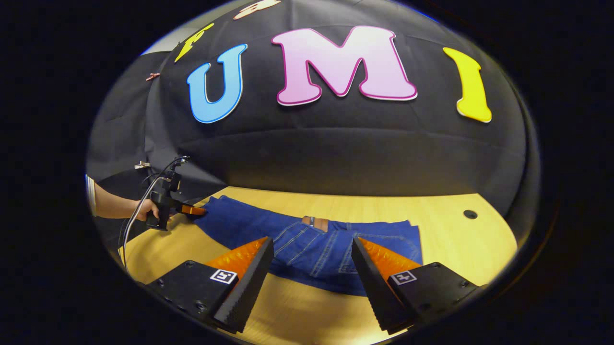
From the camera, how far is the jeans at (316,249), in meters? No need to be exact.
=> 0.26 meters
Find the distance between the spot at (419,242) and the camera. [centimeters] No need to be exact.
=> 24 centimeters
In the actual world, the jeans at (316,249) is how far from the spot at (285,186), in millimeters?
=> 365 millimeters
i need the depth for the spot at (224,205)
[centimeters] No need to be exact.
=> 46 centimeters
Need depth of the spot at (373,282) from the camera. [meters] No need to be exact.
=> 0.07 meters
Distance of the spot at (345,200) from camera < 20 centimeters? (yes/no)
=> No
